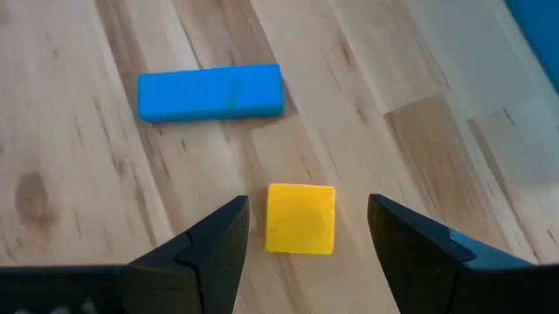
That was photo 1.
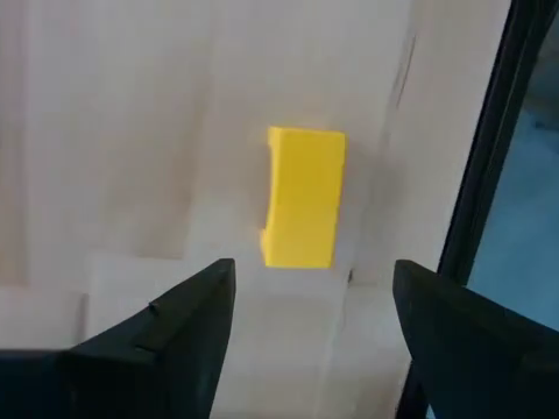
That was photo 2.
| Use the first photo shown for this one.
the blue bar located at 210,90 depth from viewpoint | 151 millimetres. |
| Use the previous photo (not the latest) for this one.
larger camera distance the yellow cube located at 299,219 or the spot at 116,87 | The spot at 116,87. |
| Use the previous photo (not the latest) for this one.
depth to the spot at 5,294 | 37 millimetres. |
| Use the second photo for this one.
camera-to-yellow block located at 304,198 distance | 169 millimetres. |
